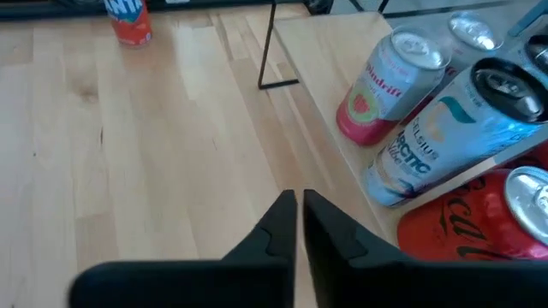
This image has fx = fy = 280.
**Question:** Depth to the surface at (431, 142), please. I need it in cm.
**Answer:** Roughly 20.5 cm

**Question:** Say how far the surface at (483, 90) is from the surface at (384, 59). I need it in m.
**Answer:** Roughly 0.088 m

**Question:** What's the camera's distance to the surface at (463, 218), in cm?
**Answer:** Roughly 19.8 cm

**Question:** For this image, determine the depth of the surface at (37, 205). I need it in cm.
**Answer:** Roughly 36.8 cm

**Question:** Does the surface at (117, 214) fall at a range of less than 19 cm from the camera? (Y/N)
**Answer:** N

